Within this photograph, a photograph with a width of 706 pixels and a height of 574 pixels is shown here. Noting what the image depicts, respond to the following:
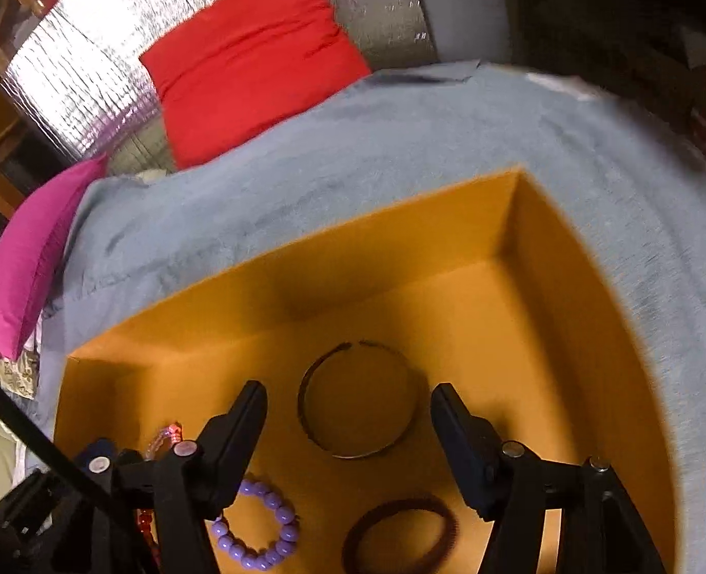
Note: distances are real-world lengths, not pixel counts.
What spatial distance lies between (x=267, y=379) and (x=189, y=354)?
0.07 metres

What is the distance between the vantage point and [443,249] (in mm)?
156

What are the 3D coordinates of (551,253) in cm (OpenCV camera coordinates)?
(8.7, -1.6, 11.8)

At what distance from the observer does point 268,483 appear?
0.454ft

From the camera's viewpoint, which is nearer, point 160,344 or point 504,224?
point 504,224

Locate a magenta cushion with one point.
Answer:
[27, 260]

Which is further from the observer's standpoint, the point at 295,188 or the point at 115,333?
the point at 295,188

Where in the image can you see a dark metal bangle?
(355, 449)

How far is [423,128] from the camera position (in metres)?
0.27

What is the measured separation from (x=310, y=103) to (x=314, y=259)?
0.42 m

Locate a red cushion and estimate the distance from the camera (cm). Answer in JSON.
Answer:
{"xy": [249, 60], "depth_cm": 43.3}

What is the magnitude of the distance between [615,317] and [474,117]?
24.3 cm

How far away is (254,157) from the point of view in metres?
0.37

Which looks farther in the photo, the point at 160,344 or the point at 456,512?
the point at 160,344

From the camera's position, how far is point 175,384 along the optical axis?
20.2 cm

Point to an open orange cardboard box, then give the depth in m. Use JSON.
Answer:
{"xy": [571, 331], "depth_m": 0.112}

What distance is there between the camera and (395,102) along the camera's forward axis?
1.069 feet

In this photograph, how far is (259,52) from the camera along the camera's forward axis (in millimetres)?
427

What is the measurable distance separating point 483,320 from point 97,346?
27.4 cm

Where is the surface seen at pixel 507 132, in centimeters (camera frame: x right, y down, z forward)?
(13.0, -13.1, 22.0)

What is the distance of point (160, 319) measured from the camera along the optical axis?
17.0 cm

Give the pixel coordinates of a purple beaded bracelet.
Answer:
(258, 558)
